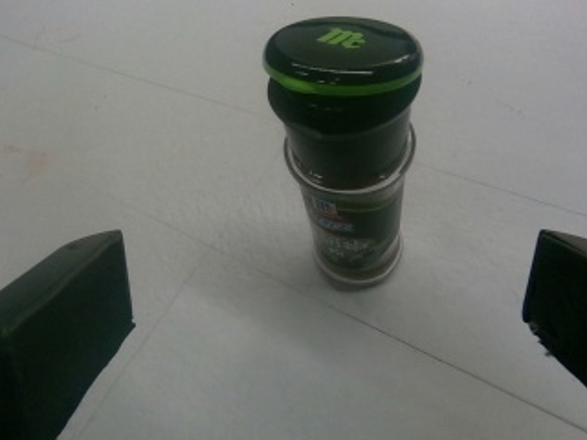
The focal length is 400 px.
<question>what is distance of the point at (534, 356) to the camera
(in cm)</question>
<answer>Approximately 15.8cm</answer>
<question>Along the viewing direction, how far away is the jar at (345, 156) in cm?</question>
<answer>Approximately 11.3cm</answer>
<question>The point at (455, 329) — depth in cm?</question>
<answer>Approximately 16.9cm</answer>
